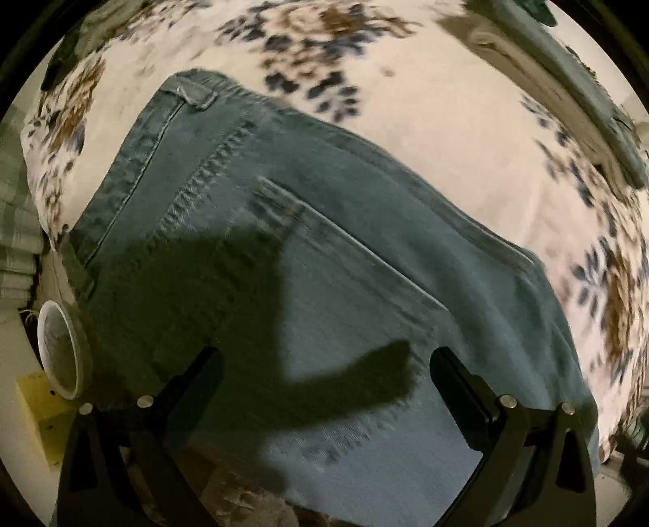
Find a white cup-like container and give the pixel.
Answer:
(61, 349)

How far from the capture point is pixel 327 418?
11.9 centimetres

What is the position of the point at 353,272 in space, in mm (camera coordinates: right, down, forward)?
(13, -1, 124)

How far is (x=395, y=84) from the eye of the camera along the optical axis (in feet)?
0.430

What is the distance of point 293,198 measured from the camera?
0.411ft

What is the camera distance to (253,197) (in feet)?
0.411

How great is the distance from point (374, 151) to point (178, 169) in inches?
4.80

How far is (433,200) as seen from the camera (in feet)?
0.417

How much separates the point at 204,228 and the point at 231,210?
1.9 centimetres

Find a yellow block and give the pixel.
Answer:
(41, 410)

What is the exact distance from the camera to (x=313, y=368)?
0.122 metres

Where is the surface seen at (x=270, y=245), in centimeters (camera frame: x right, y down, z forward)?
(-2.9, -1.6, 12.5)

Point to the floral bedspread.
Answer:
(446, 134)

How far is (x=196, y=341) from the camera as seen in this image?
120mm

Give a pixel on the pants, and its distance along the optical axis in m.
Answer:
(308, 260), 0.125 m

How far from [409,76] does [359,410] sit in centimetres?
22.4

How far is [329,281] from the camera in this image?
4.87 inches

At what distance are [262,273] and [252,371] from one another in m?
0.053
